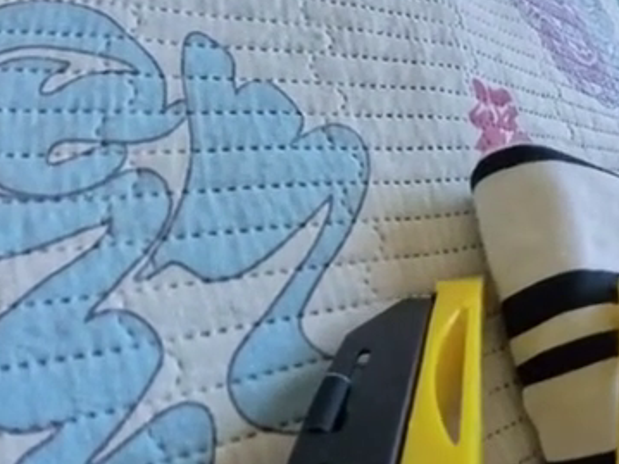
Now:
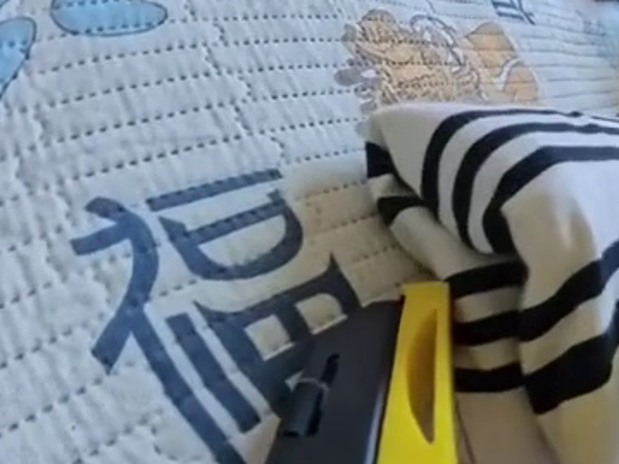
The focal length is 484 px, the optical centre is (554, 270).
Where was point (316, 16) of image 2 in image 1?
hidden
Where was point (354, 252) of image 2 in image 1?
out of view
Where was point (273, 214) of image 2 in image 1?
out of view
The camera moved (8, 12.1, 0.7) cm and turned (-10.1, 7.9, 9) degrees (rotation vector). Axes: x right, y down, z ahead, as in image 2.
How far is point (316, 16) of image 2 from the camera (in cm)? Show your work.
In image 1: hidden, so can't triangulate
Estimated depth ≈ 20.3 cm
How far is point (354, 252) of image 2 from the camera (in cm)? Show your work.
In image 1: out of view, so can't triangulate
Estimated depth ≈ 17.3 cm
